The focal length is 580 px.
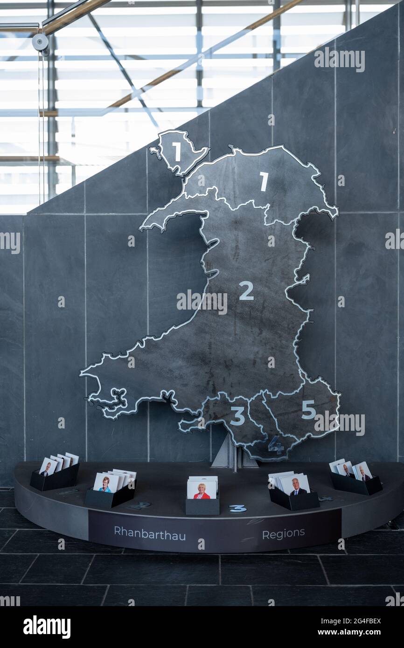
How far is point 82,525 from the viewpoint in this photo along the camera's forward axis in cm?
425

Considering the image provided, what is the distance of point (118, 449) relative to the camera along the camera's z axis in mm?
5566

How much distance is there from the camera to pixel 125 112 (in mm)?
5352

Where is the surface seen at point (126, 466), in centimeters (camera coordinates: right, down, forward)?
(-70, 132, 530)

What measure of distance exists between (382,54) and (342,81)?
45cm

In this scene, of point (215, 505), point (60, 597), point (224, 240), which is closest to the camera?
point (60, 597)

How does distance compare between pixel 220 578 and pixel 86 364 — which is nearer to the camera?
pixel 220 578

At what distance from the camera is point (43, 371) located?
18.2 ft

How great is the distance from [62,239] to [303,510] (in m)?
3.27

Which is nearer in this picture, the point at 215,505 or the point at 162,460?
the point at 215,505

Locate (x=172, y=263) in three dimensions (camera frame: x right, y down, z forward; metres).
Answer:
(-0.28, -0.58, 5.45)

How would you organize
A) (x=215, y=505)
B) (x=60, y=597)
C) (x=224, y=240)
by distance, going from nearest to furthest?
(x=60, y=597) < (x=215, y=505) < (x=224, y=240)

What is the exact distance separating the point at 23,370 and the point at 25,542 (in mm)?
1784

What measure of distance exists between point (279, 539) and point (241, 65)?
4.14 meters

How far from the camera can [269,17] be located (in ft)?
17.5

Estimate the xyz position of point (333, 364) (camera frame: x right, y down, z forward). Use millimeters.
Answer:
(1255, 389, 5488)

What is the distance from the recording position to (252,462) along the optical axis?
5176 mm

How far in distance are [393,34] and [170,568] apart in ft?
16.5

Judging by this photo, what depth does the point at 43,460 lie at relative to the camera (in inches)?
202

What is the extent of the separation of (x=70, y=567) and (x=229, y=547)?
3.56 ft

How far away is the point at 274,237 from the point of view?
479 centimetres

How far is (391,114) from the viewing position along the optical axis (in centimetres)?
544

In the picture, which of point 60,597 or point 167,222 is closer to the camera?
point 60,597
